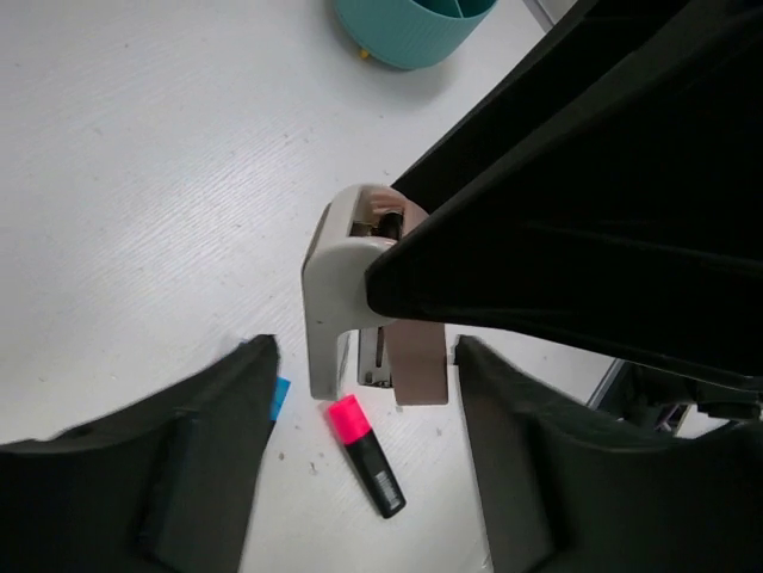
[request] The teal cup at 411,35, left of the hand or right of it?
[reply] Right.
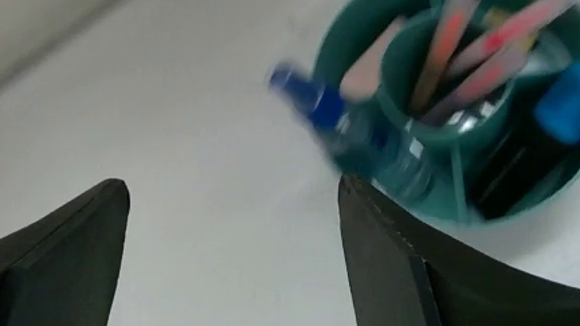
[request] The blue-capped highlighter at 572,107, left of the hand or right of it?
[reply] Right.
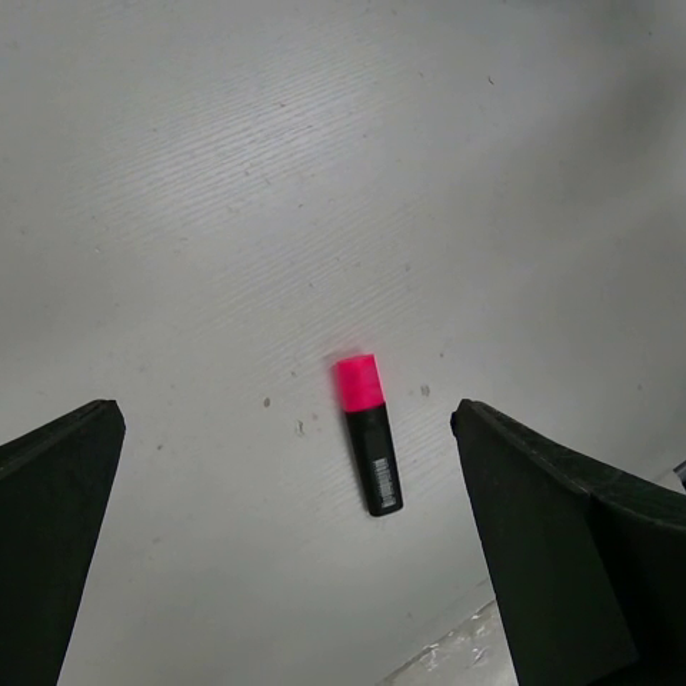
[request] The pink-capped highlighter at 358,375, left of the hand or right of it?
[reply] Right.
